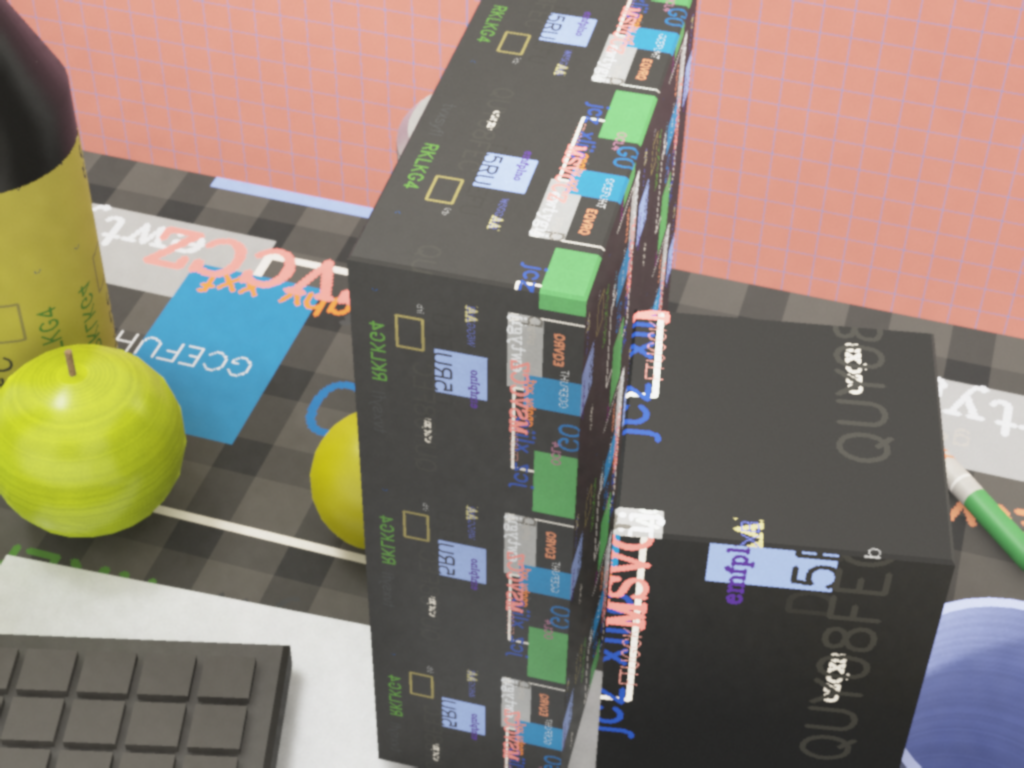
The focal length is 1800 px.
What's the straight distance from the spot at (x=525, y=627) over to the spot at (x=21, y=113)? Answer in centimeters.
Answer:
23.4 centimetres
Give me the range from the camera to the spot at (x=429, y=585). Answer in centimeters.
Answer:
49.9 centimetres
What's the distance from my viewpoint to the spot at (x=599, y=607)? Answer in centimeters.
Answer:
56.7 centimetres
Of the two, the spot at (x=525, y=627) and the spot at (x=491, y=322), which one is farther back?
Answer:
the spot at (x=525, y=627)
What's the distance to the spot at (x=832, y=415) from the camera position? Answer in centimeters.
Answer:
39.4 centimetres
